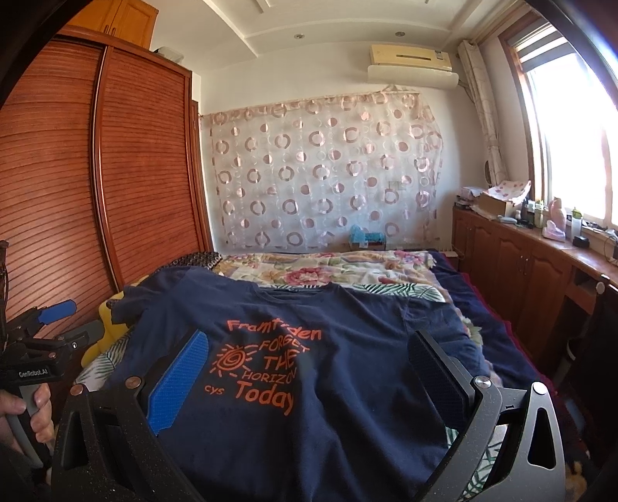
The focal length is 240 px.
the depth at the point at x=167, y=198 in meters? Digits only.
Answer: 1.07
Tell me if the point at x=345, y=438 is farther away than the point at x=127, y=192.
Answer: No
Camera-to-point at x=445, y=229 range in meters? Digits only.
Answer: 1.99
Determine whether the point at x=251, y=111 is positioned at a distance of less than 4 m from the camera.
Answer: Yes
